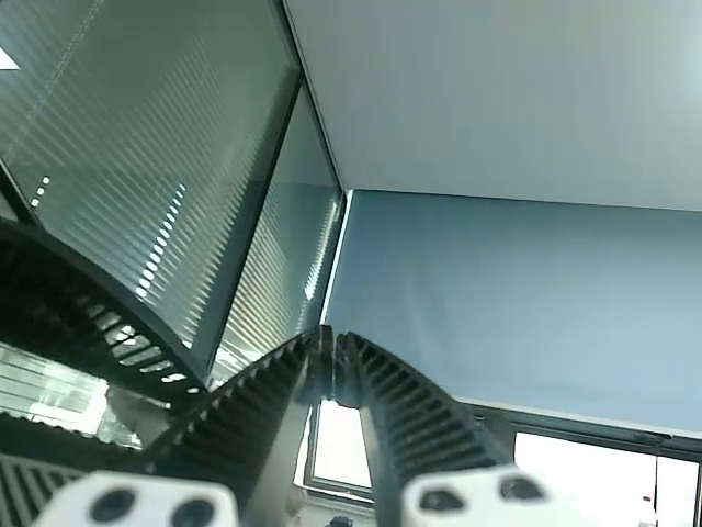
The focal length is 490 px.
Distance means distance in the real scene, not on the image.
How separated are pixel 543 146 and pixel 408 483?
106.4 centimetres

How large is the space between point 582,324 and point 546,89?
0.511m

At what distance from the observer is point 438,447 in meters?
0.085

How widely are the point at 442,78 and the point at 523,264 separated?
0.477 m

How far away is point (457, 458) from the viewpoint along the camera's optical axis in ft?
0.270

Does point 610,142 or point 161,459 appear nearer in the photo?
point 161,459

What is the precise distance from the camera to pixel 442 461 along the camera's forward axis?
0.268 feet

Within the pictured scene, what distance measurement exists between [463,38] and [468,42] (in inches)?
0.44

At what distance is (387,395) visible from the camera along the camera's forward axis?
0.101 meters

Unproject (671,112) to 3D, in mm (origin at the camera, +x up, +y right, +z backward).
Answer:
(273, 562, -896)

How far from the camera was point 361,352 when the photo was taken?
0.392 feet

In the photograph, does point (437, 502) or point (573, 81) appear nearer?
point (437, 502)

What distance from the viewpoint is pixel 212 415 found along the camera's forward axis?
94 millimetres

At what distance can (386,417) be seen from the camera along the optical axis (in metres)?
0.095

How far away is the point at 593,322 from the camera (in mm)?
1090

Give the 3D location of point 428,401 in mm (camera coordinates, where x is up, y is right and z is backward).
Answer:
(-27, 13, -98)

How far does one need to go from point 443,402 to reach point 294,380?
0.033 m

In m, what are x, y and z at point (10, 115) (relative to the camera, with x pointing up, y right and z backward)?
(0.141, -0.335, -0.470)

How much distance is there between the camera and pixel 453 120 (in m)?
1.029

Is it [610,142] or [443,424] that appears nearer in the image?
[443,424]

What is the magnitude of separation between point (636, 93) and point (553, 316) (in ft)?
1.590
